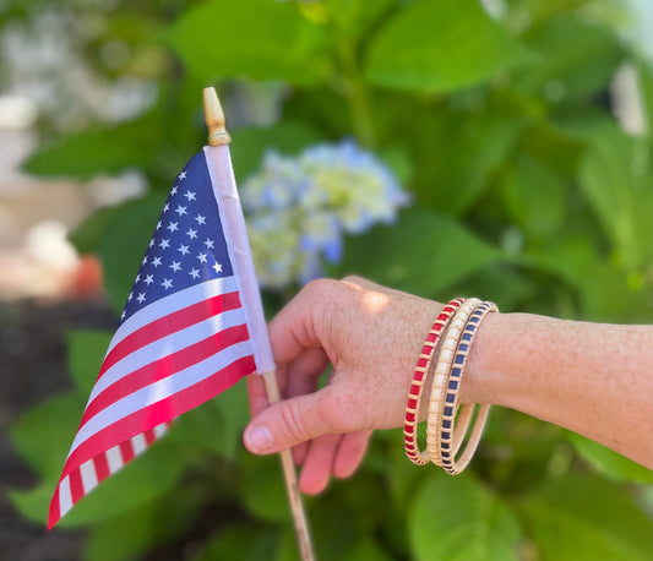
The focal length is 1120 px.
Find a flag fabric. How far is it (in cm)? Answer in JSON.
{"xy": [173, 330], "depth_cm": 43.8}
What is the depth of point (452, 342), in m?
0.42
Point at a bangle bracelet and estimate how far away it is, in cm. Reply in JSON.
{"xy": [467, 410], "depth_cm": 46.5}
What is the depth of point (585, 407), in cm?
41.5
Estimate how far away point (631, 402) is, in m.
0.41
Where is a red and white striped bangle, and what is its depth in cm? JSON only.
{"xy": [420, 384], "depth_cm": 42.6}
